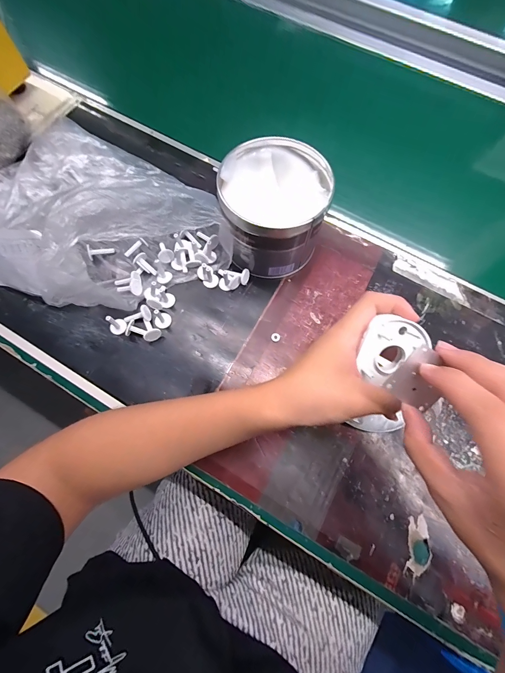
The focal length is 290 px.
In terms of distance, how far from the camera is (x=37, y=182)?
15.51 inches

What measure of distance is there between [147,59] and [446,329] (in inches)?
53.13

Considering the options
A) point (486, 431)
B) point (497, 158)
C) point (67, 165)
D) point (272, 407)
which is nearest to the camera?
point (486, 431)

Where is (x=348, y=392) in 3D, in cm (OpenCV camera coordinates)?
(7.5, 4.4, 23.0)

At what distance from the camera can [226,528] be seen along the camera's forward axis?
43.6 cm

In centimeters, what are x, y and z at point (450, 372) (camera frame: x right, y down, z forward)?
(12.4, 2.2, 18.3)

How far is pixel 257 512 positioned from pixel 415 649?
96.4 cm

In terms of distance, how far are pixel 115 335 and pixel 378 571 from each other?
0.388 m

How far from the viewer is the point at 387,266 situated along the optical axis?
407mm

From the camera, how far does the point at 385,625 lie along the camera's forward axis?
886 millimetres

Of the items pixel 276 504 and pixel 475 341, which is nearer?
pixel 276 504

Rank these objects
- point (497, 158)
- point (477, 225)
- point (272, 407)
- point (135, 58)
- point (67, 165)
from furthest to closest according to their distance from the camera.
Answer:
point (135, 58)
point (477, 225)
point (497, 158)
point (67, 165)
point (272, 407)

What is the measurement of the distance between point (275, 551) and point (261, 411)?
0.401m

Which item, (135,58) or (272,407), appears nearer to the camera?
(272,407)

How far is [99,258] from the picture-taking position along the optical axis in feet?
1.299

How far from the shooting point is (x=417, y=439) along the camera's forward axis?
20.7 centimetres

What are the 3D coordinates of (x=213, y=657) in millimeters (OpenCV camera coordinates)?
(-42, 343, 312)

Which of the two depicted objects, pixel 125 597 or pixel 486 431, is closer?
pixel 486 431

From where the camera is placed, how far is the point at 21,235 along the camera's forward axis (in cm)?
32.2

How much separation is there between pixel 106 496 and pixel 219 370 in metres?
0.168

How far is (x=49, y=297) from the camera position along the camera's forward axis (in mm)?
320

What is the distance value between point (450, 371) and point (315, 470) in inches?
7.63

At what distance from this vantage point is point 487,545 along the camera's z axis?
0.540ft
